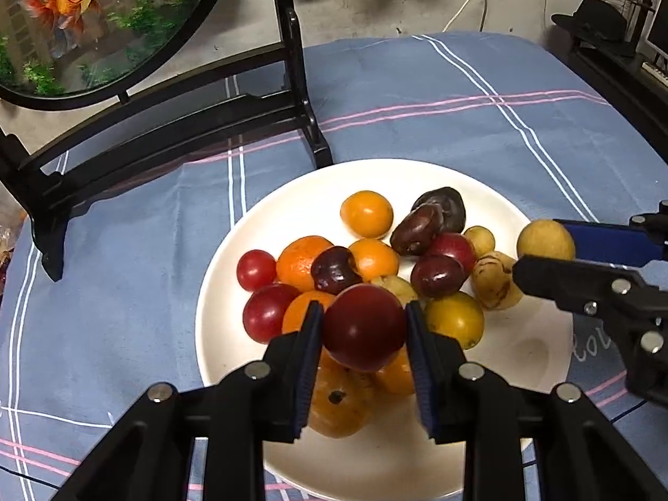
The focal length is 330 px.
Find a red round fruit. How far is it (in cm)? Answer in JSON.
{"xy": [363, 330], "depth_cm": 10.5}
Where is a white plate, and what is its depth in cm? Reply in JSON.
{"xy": [387, 466], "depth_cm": 15.3}
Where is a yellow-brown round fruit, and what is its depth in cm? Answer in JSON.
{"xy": [544, 236], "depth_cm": 11.8}
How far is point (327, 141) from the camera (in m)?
0.33
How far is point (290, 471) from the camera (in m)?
0.14
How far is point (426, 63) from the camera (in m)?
0.40
